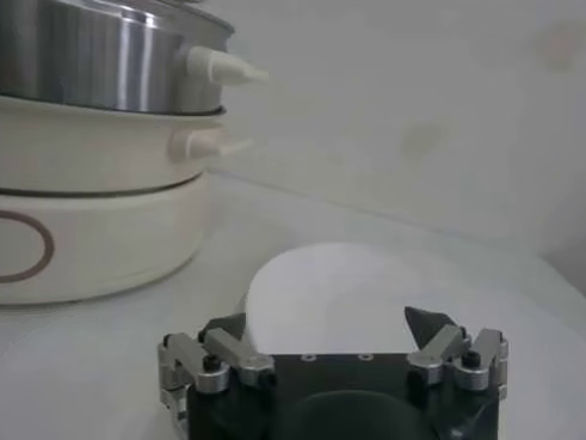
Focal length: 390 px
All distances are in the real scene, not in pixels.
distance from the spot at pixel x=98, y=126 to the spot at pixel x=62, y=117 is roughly 2.0 centimeters
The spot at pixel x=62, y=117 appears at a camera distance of 24.5 centimeters.
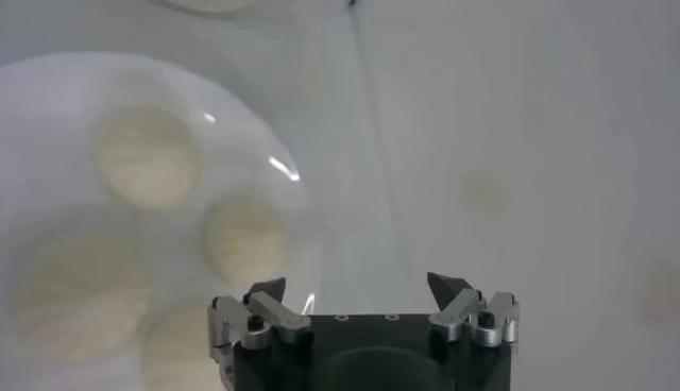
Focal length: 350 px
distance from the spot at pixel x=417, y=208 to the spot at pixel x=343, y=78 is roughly 25.3 centimeters
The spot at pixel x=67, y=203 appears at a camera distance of 24.7 centimeters.
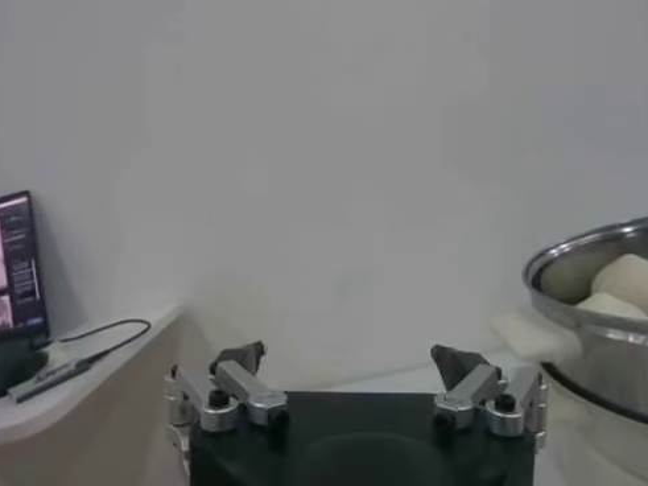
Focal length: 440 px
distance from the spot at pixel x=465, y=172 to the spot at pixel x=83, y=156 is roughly 63.5 centimeters
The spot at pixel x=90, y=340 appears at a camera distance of 64.1 centimeters.
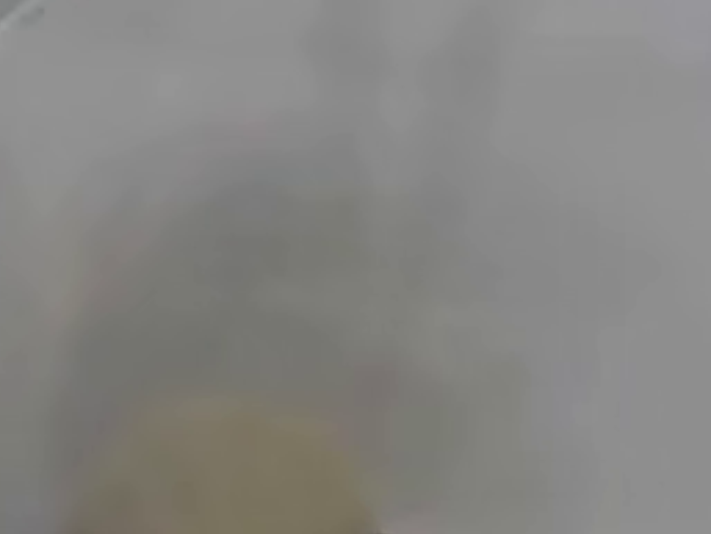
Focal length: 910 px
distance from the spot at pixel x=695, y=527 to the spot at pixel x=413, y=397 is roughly 9.5 centimeters
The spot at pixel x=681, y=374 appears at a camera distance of 27.6 centimeters.
